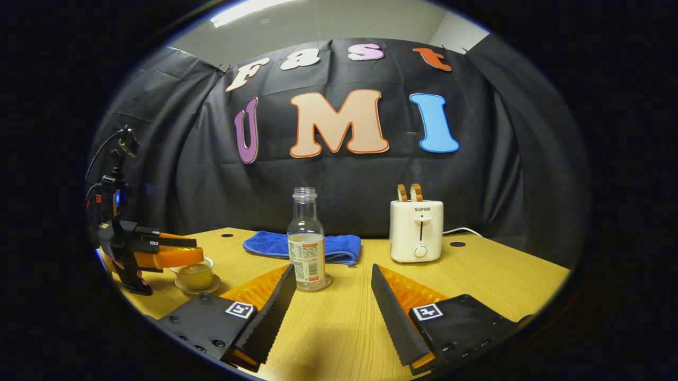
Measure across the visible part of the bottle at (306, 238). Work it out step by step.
Real span ~ 5.7 cm
Edge pixels: (288, 241), (324, 236)
Span in pixels = sqrt((324 - 288)**2 + (241 - 236)**2) = 36 px
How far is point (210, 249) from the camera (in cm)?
42.0
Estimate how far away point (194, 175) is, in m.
0.707
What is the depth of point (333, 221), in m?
0.638
